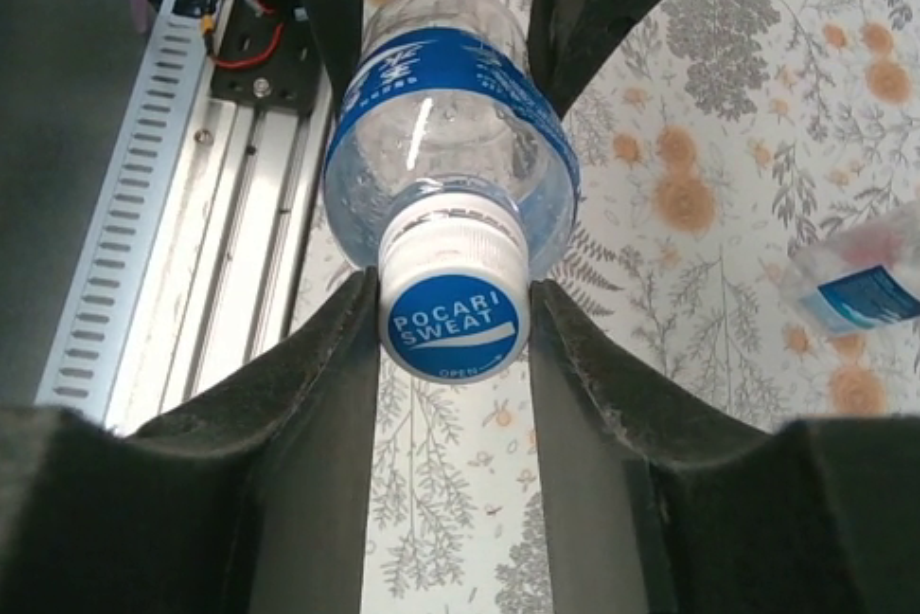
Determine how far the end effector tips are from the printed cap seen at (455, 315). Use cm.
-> 1.4cm
